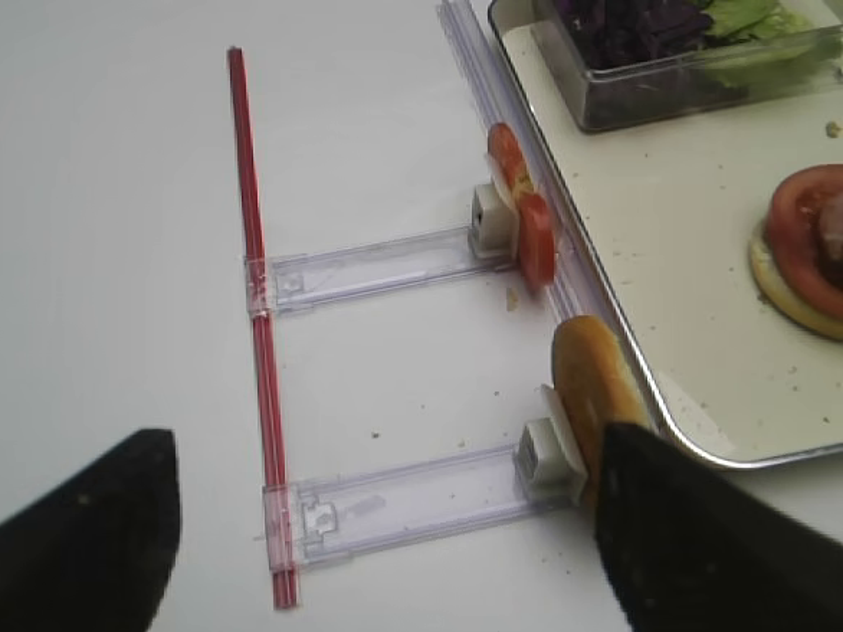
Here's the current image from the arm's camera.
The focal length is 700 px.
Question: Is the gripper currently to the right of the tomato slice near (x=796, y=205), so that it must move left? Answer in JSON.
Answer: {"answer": false}

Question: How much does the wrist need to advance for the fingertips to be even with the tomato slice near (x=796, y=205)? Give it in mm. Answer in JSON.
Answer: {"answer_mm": 262}

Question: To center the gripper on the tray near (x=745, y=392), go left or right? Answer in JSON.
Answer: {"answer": "right"}

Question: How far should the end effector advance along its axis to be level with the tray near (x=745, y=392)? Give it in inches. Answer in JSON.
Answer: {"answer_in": 8.1}

